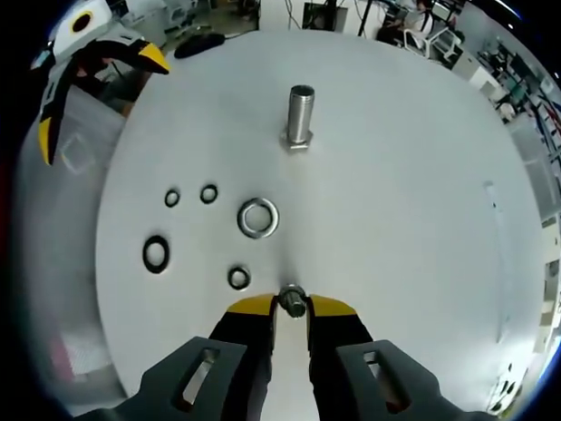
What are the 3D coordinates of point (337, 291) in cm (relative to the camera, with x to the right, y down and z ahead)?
(4.6, 6.5, 14.1)

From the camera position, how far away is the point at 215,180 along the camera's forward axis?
6.78 inches

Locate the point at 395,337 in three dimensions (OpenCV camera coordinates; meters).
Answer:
(0.105, 0.116, 0.124)

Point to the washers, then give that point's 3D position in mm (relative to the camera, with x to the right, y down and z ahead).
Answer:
(256,217), at (-20, 6, 160)

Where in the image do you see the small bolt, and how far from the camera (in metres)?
[294, 300], 0.114 metres

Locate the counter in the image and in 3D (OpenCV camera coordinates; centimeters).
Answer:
(393, 172), at (12.0, -4.0, 17.6)

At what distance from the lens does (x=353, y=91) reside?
8.61 inches

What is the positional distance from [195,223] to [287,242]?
0.08 m

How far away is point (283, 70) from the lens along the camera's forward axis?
9.15 inches

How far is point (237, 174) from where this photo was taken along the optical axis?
17.4 cm

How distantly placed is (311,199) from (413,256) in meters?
0.12

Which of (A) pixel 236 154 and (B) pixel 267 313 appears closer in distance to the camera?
(B) pixel 267 313

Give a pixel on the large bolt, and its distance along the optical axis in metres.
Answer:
[301, 116], 0.142 metres

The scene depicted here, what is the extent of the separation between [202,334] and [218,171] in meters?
0.15

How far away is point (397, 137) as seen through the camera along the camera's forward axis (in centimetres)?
19.3

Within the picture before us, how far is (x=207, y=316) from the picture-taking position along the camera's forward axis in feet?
0.44

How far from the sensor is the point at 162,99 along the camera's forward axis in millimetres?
220

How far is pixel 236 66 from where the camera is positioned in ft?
0.78

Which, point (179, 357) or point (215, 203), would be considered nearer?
point (179, 357)

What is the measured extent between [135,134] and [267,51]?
0.857 ft

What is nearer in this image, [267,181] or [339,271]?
[339,271]
